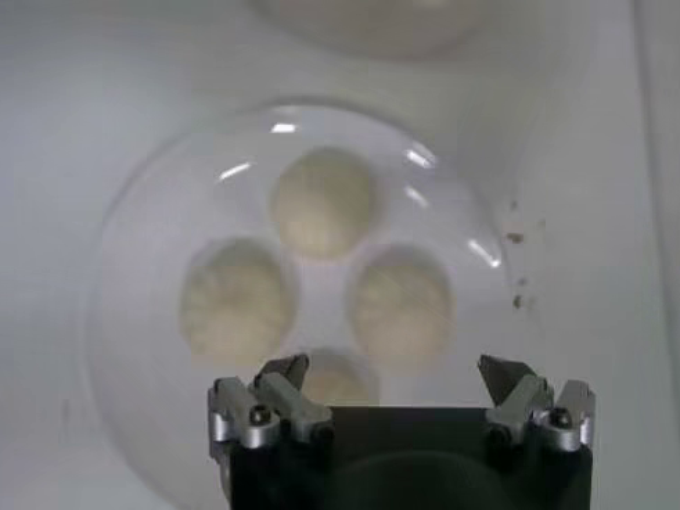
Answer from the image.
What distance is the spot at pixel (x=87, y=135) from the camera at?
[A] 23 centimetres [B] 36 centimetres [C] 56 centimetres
B
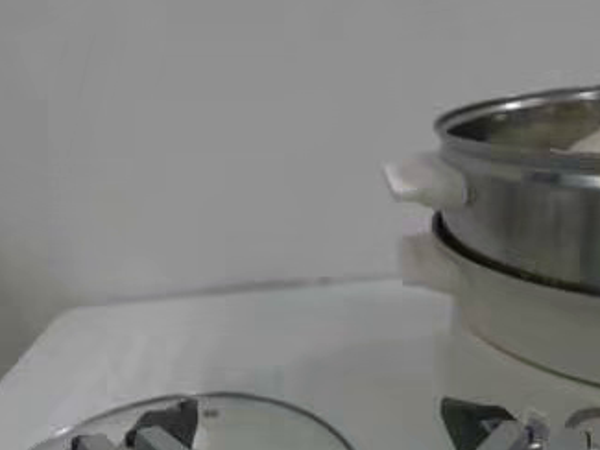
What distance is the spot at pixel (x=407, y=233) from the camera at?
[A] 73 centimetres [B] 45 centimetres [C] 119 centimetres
A
